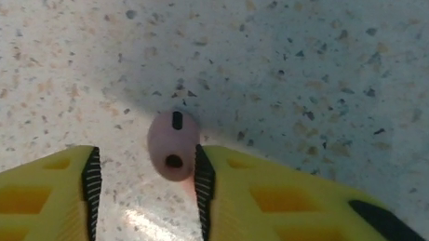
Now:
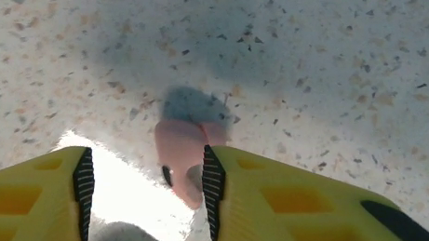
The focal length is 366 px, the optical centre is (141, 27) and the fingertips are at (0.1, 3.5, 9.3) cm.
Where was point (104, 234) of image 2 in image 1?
out of view
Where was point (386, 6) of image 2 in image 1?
[316, 44]
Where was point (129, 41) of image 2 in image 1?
[78, 104]
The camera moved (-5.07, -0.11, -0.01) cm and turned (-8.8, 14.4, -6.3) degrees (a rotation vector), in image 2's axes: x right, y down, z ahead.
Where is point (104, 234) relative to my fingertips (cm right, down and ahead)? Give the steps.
In image 1: out of view, so can't triangulate
Depth ≈ 13.0 cm
Right of the camera = (x - centre x) × depth / focal length = (104 - 141) × 13.0 / 366 = -1.3 cm
Down from the camera = (y - centre y) × depth / focal length = (234 - 27) × 13.0 / 366 = 7.4 cm
From the fingertips = (right, down, depth) - fingertips = (-1.3, 7.4, 13.0) - (0.1, 3.5, 9.3) = (-1.4, 3.9, 3.7) cm
Between the fingers? no
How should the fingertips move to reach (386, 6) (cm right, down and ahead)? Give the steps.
In image 1: (316, 44)
Lens distortion: small
Without the rotation = (316, 44) rotated by (8.8, -14.4, 6.3) degrees = (214, 1)
Disparity in x = 214 - 386 = -172 px
Pixels from centre = 214 - 141 = 73 px
Depth = (focal length × move right - pixels from centre × move ahead) / disparity = (366 × (-5.07) - 73 × (-0.01)) / (-172) = (-1855.62 - (-0.73)) / (-172) = -1854.89 / (-172) = 10.8 cm
Right of the camera = (x - centre x) × depth / focal length = (386 - 141) × 10.8 / 366 = 7.2 cm
Down from the camera = (y - centre y) × depth / focal length = (6 - 27) × 10.8 / 366 = -0.6 cm
From the fingertips = (right, down, depth) - fingertips = (7.2, -0.6, 10.8) - (0.1, 3.5, 9.3) = (7.1, -4.1, 1.5) cm
Between the fingers? no
